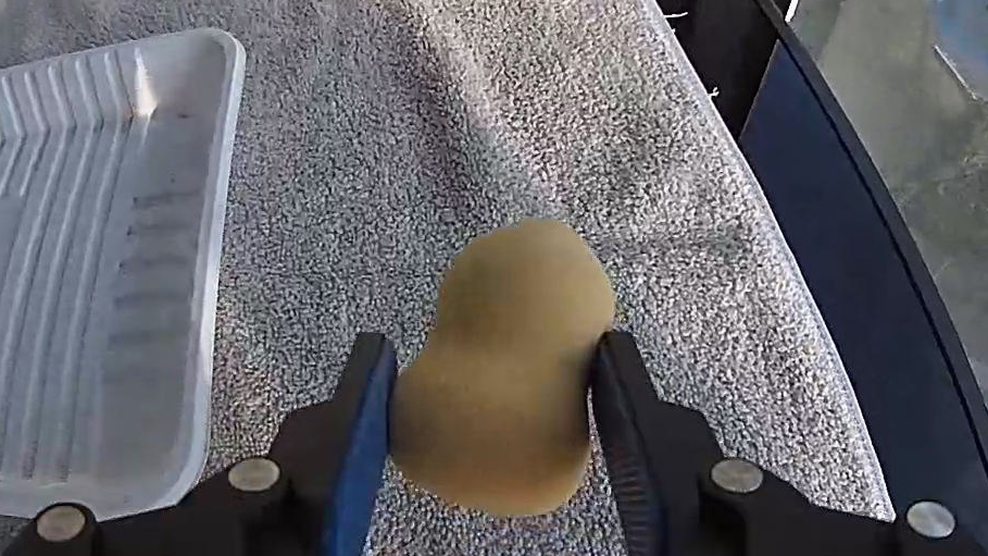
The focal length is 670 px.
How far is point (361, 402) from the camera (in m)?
0.093
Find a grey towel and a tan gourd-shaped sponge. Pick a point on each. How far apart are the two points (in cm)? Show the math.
Grey towel: pixel (462, 58), depth ≈ 28.5 cm
Tan gourd-shaped sponge: pixel (491, 402), depth ≈ 10.2 cm
Offset across the image ≈ 8.9 cm
Depth offset = 28.5 - 10.2 = 18.3 cm
Distance = sqrt(offset across the image^2 + depth offset^2) = sqrt(8.9^2 + 18.3^2) = 20.3 cm
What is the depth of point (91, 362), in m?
0.192
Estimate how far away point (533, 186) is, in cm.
24.2
